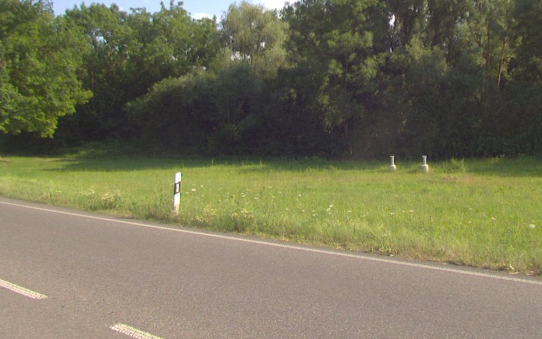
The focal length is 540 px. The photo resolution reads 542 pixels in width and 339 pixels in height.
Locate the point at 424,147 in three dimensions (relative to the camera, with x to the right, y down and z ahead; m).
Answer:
(11.08, -1.59, 38.34)

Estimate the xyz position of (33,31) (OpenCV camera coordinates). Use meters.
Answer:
(-17.57, -10.02, 40.49)

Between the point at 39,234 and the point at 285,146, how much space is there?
36.3 meters

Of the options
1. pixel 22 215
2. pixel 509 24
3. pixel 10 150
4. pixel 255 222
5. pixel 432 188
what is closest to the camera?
pixel 255 222

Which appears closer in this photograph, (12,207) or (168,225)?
(168,225)

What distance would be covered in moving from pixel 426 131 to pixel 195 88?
75.3ft

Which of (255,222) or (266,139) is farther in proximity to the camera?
(266,139)

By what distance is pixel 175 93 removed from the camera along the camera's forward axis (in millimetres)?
54212

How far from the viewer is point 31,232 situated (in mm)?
10166

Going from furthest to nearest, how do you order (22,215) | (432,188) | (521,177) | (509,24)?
(509,24) → (521,177) → (432,188) → (22,215)

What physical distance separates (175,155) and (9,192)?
114 ft

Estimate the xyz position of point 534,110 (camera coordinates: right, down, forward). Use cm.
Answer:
(1872, -405, 3712)

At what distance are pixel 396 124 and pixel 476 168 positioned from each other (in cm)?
1068

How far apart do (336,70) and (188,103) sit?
53.8ft

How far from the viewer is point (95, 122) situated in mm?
68188

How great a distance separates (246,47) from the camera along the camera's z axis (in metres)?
64.3

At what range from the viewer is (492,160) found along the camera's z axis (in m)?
31.3

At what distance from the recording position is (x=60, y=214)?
44.5ft

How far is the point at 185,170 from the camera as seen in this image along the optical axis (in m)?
39.1

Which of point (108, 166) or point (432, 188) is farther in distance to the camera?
point (108, 166)

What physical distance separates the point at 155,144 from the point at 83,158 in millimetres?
10810

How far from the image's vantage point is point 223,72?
194 ft

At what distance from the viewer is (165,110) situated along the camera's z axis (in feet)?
179
